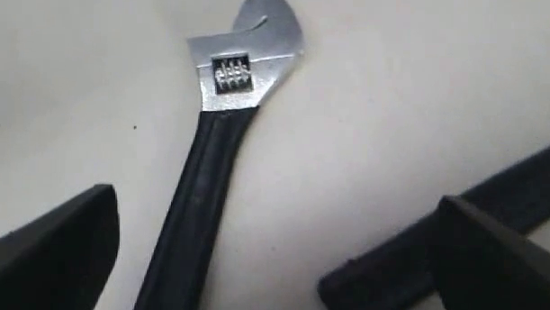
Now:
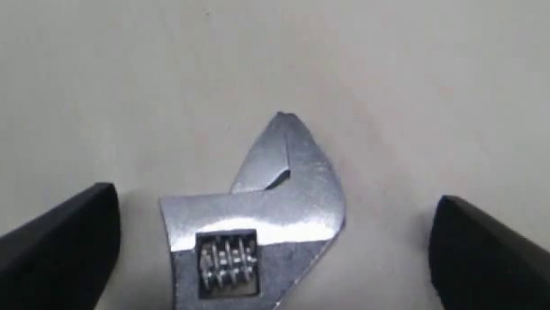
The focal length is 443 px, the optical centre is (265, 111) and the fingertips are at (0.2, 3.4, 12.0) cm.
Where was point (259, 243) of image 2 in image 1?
[251, 61]
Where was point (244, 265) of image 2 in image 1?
[243, 74]
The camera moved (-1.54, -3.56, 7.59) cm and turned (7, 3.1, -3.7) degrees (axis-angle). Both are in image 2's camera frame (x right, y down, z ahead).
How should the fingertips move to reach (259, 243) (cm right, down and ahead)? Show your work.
Same point in image 1: (251, 61)
Lens distortion: small
Without the rotation = (251, 61) rotated by (-7, -3.1, 3.7) degrees = (229, 114)
Parallax in y = 114 − 243 = -129 px
Pixels from centre = 114 − 111 = 3 px
Depth = (focal length × move down − pixels from centre × move ahead) ÷ parallax = (443 × (-3.56) − 3 × 7.59) ÷ (-129) = (-1577.08 − 22.77) ÷ (-129) = -1599.85 ÷ (-129) = 12.4 cm
Right of the camera = (x − centre x) × depth ÷ focal length = (259 − 265) × 12.4 ÷ 443 = -0.2 cm
Down from the camera = (y − centre y) × depth ÷ focal length = (243 − 111) × 12.4 ÷ 443 = 3.7 cm
From the fingertips = (right, down, depth) − fingertips = (-0.2, 3.7, 12.4) − (0.2, 3.4, 12.0) = (-0.4, 0.3, 0.4) cm
If I closed now, would that point be between the fingertips? yes
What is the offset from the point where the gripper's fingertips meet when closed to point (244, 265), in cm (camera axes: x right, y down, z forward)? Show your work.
Same point in image 1: (243, 74)
Lens distortion: small
Without the rotation = (243, 74) rotated by (-7, -3.1, 3.7) degrees = (220, 126)
Parallax in y = 126 − 265 = -139 px
Pixels from centre = 126 − 111 = 15 px
Depth = (focal length × move down − pixels from centre × move ahead) ÷ parallax = (443 × (-3.56) − 15 × 7.59) ÷ (-139) = (-1577.08 − 113.85) ÷ (-139) = -1690.93 ÷ (-139) = 12.2 cm
Right of the camera = (x − centre x) × depth ÷ focal length = (244 − 265) × 12.2 ÷ 443 = -0.6 cm
Down from the camera = (y − centre y) × depth ÷ focal length = (265 − 111) × 12.2 ÷ 443 = 4.2 cm
From the fingertips = (right, down, depth) − fingertips = (-0.6, 4.2, 12.2) − (0.2, 3.4, 12.0) = (-0.8, 0.8, 0.2) cm
If I closed now, would that point be between the fingertips? yes
